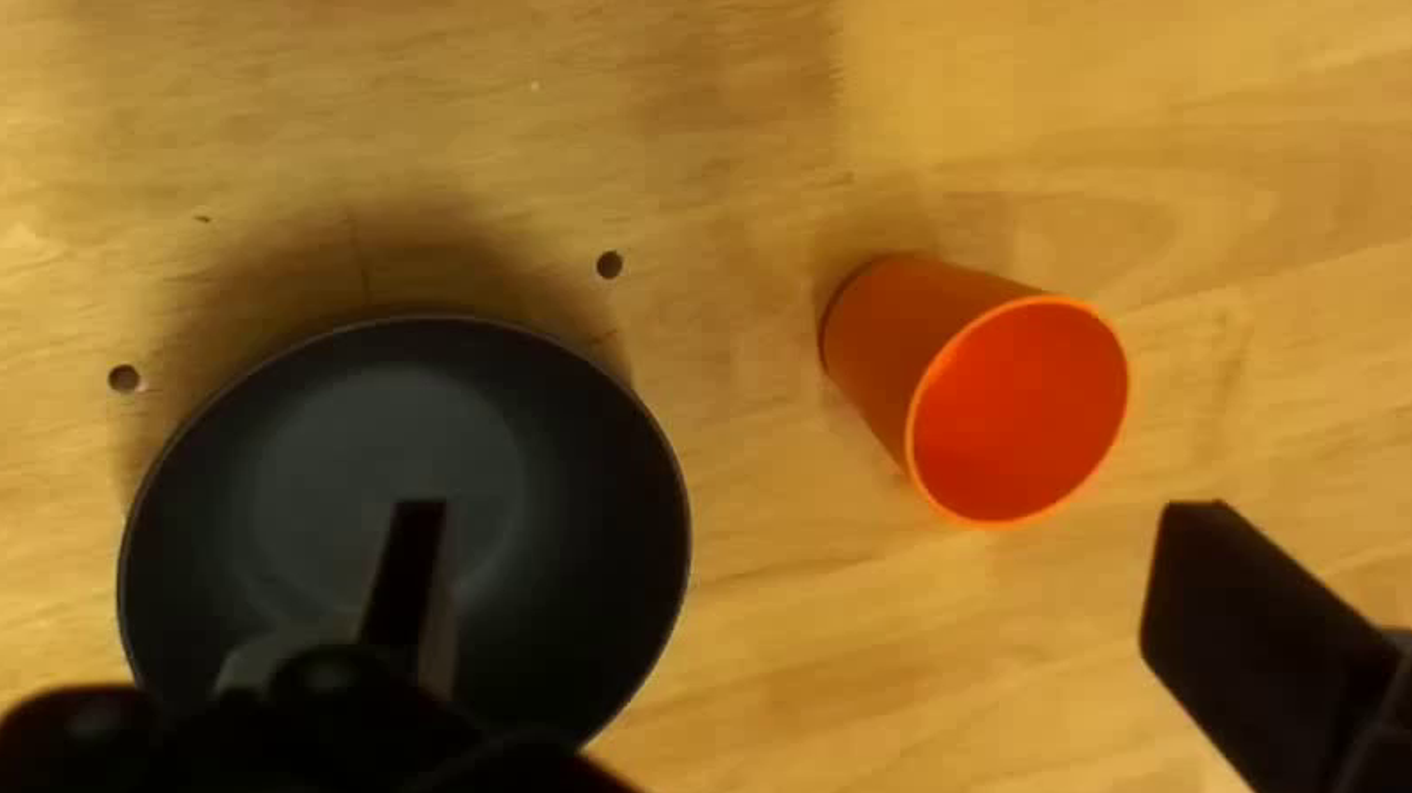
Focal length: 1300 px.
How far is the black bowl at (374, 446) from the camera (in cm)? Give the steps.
Physical size ≈ 17.1 cm
Edges: (141, 489), (687, 547)
Size in the image = √((687 − 141)² + (547 − 489)²) = 549 px
Depth = focal length × physical size / size in the image = 1300 × 17.1 / 549 = 40.5 cm
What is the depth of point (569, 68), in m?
0.406
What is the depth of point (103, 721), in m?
0.106
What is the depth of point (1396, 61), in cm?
47.6
